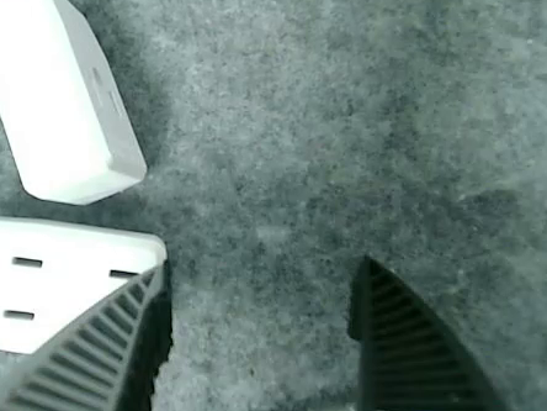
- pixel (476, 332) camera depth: 6.1 inches.
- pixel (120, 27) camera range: 5.8 inches.
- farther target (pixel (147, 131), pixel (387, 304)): Pixel (147, 131).
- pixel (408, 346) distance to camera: 3.7 inches.
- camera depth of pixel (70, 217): 5.8 inches.
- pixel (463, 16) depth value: 6.0 inches.
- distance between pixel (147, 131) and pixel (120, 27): 1.1 inches.
